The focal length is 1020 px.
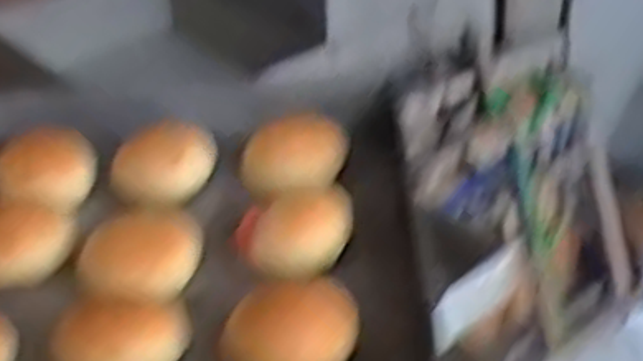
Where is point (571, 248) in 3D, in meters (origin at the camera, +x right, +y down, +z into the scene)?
(0.653, 0.177, 2.688)

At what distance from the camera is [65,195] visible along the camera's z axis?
966 millimetres

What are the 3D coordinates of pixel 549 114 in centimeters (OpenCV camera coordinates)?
(50.8, -14.7, 229.7)

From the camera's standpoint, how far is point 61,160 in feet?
3.233

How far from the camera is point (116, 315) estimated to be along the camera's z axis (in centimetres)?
72.3

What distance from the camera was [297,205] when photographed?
831 millimetres

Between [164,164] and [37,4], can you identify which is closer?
[164,164]

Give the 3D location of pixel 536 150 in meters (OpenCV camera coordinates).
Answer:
(0.487, -0.067, 2.331)

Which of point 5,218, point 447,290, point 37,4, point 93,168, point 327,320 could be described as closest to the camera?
point 327,320

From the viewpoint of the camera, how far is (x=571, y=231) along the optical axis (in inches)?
106.75

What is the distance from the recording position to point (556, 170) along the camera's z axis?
8.316 ft

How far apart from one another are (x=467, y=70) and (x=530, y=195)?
323 millimetres

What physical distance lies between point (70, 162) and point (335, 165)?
0.849ft

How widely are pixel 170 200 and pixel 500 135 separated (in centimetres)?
133.9

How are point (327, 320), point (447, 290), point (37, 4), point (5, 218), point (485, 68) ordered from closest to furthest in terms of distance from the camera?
point (327, 320)
point (447, 290)
point (5, 218)
point (485, 68)
point (37, 4)

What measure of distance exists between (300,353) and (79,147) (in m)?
0.398

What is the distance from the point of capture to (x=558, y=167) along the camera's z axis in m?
2.534

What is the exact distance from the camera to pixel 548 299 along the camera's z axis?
261.9 cm

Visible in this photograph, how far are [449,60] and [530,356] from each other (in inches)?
31.02

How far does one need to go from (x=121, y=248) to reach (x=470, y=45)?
149.2 cm

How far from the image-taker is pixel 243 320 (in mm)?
712

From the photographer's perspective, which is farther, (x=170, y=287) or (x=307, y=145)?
(x=307, y=145)

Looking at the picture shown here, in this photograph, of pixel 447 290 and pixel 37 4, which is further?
pixel 37 4
